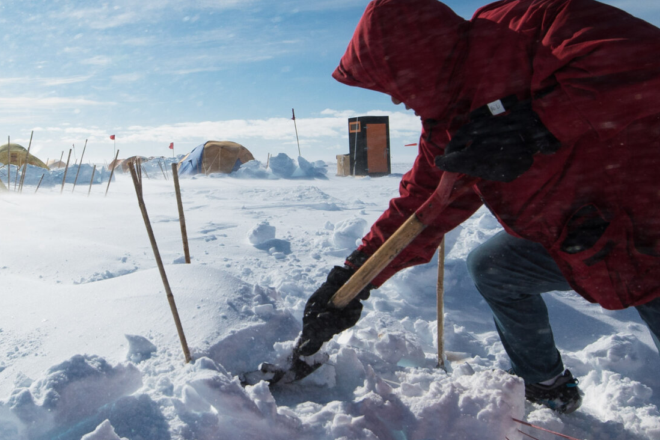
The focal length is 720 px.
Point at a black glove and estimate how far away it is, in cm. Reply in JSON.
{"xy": [498, 143], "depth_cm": 154.1}
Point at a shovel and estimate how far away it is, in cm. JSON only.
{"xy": [367, 275], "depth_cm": 198.2}
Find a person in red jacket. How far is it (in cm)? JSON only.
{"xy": [573, 190], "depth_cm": 153.6}
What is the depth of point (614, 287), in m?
1.51
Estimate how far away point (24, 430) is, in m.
1.72
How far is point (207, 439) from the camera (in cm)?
167.9
